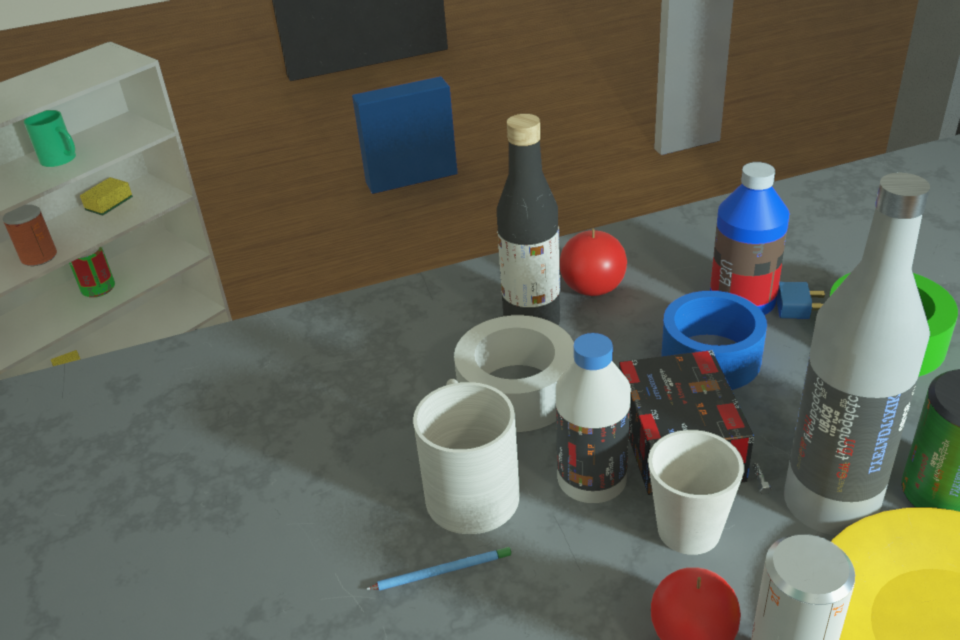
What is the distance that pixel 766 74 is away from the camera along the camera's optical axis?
3.64m

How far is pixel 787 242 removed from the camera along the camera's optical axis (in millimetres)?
1102

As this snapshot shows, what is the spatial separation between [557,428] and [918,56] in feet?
4.54

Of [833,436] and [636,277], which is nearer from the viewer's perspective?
[833,436]

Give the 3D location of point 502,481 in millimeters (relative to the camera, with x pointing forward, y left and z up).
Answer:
(775, -18, -130)

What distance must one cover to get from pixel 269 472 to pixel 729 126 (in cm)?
279.4

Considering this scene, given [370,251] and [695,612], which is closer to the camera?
[695,612]

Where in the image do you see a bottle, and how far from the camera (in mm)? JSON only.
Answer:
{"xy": [751, 239], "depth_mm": 939}

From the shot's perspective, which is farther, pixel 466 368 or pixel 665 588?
pixel 466 368

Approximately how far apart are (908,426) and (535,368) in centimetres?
34.6

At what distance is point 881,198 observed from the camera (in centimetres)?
61.9

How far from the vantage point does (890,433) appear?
70.6 cm

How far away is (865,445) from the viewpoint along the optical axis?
708 millimetres

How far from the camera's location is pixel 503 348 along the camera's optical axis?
94.8 centimetres

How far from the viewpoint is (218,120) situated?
3.64 m

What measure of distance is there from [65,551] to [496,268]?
1.750 feet

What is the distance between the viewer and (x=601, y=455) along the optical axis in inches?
30.71

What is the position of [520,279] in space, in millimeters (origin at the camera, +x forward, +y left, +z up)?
(952, -40, 40)
